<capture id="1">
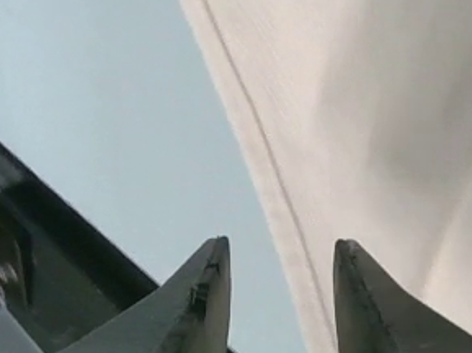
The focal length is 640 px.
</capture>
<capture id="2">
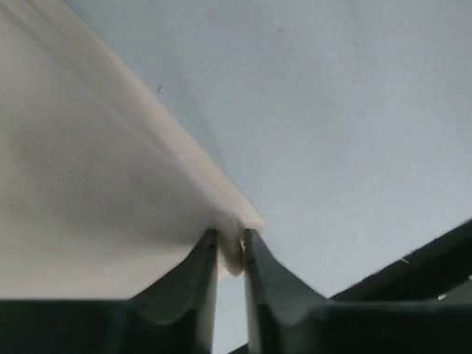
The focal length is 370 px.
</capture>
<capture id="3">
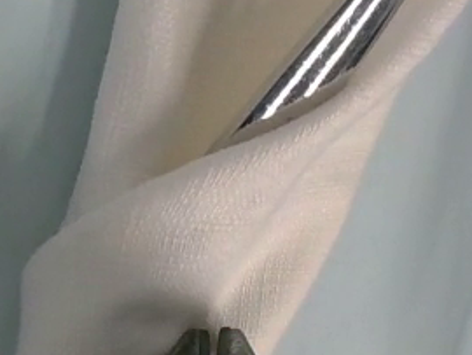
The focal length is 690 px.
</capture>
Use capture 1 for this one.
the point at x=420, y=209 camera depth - 18 cm.
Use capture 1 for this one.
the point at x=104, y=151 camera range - 31 cm.
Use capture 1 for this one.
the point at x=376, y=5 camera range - 16 cm.
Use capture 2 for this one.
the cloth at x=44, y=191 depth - 13 cm.
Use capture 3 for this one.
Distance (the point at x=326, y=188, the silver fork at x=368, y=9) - 4 cm.
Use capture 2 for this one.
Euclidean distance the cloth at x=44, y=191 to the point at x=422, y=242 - 18 cm.
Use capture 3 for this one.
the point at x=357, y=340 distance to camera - 28 cm.
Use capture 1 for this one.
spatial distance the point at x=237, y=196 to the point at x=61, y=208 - 19 cm.
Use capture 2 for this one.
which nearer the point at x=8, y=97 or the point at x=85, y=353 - The point at x=85, y=353.
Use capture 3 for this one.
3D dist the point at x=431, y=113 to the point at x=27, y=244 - 17 cm.
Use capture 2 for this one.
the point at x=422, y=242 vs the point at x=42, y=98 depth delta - 7 cm.
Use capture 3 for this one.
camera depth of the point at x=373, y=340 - 29 cm.
